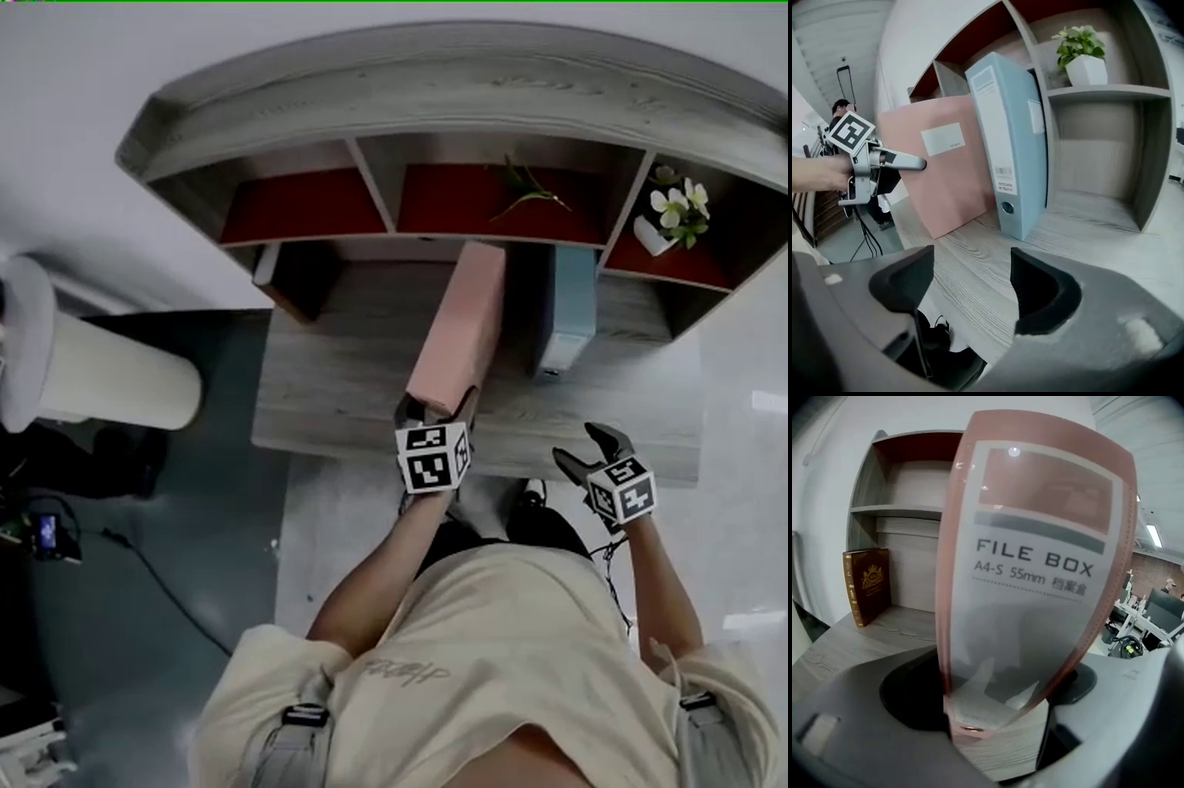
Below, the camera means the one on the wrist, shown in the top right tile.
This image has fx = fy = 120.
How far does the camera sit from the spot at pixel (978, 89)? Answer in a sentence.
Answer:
Measured from the camera, the spot at pixel (978, 89) is 0.130 m away.
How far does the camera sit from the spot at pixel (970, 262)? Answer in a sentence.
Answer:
Measured from the camera, the spot at pixel (970, 262) is 0.213 m away.
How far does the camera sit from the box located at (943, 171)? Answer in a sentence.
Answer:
Measured from the camera, the box located at (943, 171) is 0.239 m away.
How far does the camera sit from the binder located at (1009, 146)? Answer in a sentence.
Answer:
Measured from the camera, the binder located at (1009, 146) is 0.153 m away.
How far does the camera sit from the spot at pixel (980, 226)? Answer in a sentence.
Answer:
Measured from the camera, the spot at pixel (980, 226) is 0.297 m away.
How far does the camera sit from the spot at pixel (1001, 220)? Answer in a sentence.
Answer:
Measured from the camera, the spot at pixel (1001, 220) is 0.249 m away.
